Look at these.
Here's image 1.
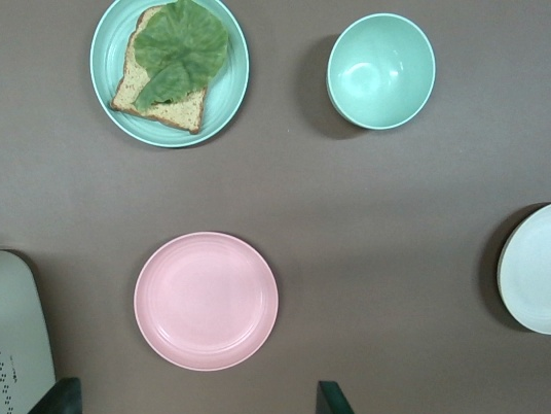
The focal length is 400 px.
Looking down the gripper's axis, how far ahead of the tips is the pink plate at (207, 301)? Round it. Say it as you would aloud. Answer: forty centimetres
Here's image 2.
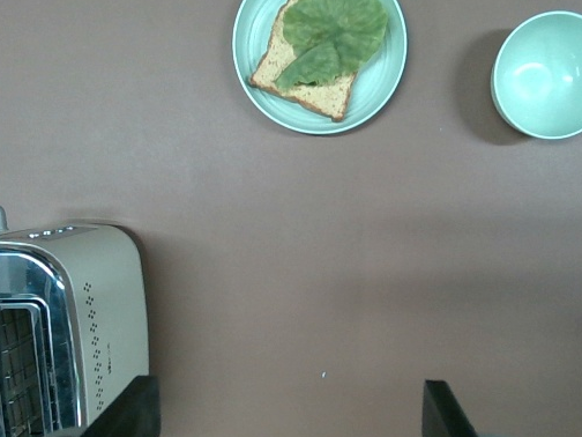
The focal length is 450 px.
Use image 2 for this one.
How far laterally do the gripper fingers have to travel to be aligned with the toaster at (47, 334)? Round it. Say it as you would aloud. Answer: twenty-three centimetres left
